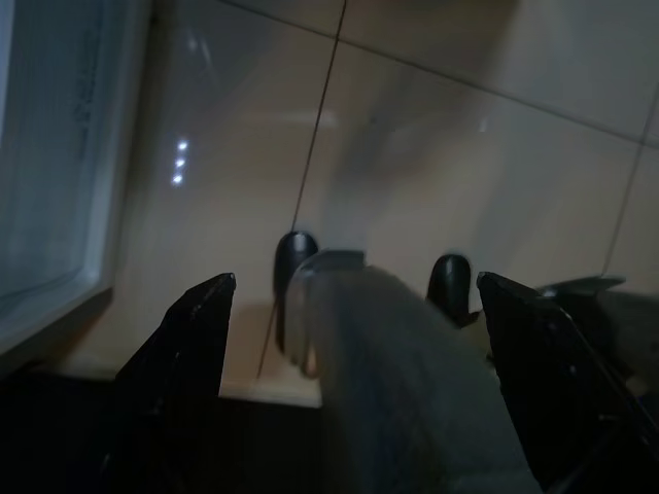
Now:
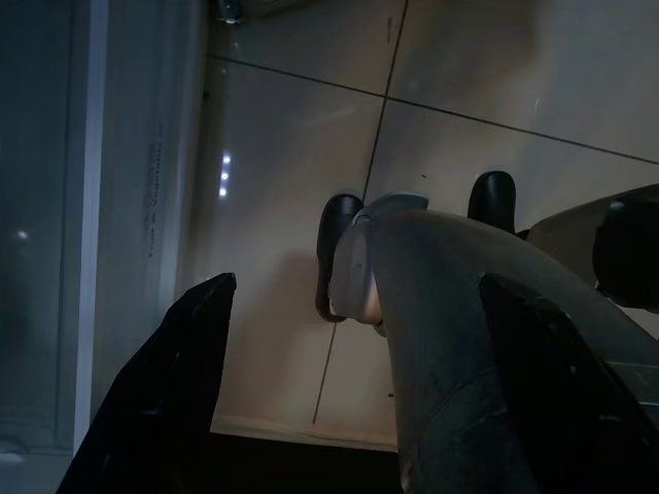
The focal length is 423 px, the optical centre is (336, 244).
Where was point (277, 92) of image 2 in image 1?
[229, 50]
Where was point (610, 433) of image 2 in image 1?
on the gripper
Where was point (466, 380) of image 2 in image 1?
on the gripper
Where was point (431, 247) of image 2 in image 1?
moved
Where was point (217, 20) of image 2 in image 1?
out of view
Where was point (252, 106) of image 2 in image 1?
[203, 61]
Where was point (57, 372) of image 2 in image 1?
out of view
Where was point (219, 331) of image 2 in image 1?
on the gripper
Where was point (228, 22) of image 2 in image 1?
out of view
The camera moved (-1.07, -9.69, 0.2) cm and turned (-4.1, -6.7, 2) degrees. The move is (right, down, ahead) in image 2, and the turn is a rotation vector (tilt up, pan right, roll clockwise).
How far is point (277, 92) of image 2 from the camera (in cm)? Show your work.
In image 1: (229, 50)
Lens distortion: small
Without the rotation = (229, 50) rotated by (4.1, 6.7, -2) degrees = (270, 20)
Shift in y = 20 - 92 = -72 px
Pixels from centre = 20 - 244 = -224 px
Depth = (focal length × move down - pixels from centre × move ahead) / shift = (423 × (-9.69) - (-224) × 0.2) / (-72) = (-4098.87 - (-44.8)) / (-72) = -4054.07 / (-72) = 56.3 cm
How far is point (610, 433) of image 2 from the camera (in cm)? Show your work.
In image 1: it moves with the camera, so can't triangulate
Estimated depth ≈ 6.7 cm
